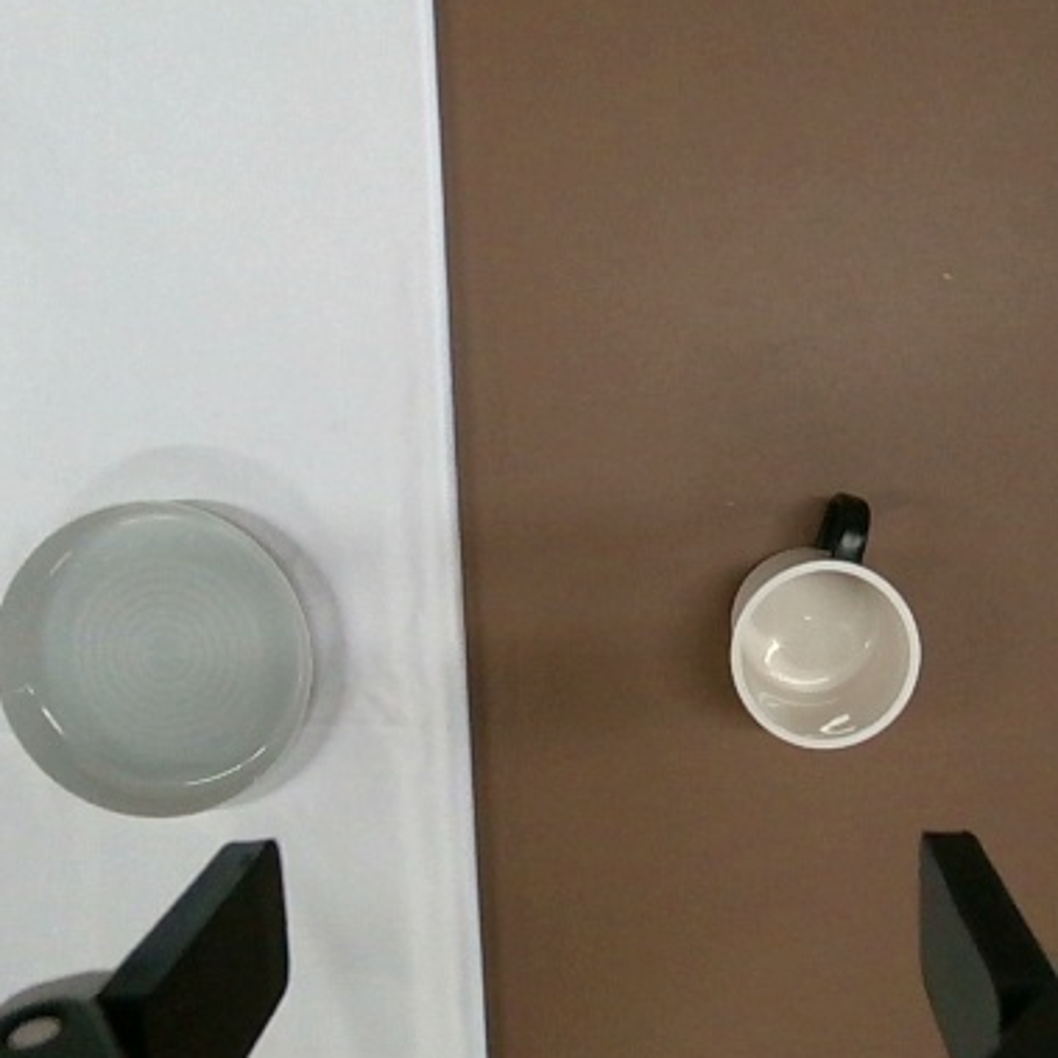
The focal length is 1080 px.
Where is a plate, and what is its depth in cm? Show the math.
Pixel: (149, 651)
Edge pixels: (153, 503), (153, 813)
Size in pixels = 813 - 503 = 310 px
True size ≈ 18.2 cm
Depth = focal length · true size / size in pixels = 1080 · 18.2 / 310 = 63.4 cm
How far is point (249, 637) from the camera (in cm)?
62.6
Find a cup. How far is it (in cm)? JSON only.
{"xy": [824, 640], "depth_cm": 61.8}
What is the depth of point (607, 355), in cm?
61.7
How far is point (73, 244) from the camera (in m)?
0.620
